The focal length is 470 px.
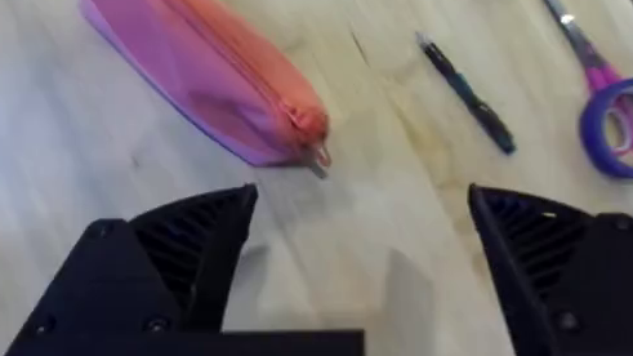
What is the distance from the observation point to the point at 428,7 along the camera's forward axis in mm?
445

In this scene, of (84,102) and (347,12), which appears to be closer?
(84,102)

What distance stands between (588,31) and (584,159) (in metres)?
0.142

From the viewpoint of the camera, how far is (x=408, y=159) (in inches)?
16.35

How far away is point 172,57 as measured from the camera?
1.081 ft

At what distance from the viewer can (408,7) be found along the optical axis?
442 mm

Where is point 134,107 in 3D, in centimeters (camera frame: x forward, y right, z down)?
(38.7, -14.3, -5.6)

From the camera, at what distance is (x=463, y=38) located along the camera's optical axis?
0.445 m

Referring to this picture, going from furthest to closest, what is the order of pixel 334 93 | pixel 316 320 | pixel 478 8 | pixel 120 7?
pixel 478 8, pixel 334 93, pixel 316 320, pixel 120 7

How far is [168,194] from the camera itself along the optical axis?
1.242ft

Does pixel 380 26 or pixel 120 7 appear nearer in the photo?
pixel 120 7

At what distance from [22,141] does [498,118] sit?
39.5 cm

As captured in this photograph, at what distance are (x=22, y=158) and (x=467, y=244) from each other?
359 millimetres

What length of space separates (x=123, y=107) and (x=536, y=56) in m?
0.387

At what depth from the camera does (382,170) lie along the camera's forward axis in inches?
16.13

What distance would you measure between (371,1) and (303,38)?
0.256 feet

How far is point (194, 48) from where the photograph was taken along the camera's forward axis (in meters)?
0.317

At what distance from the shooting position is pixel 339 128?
41.1cm

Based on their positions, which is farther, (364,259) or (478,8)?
(478,8)

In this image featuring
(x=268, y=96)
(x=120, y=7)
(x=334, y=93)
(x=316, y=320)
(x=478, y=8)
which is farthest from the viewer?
(x=478, y=8)

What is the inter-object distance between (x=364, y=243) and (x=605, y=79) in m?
0.302

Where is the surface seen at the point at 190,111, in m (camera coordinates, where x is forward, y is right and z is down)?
(0.361, -0.094, -0.050)

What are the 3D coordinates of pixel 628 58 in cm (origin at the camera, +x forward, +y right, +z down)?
(47.2, 33.4, -12.7)
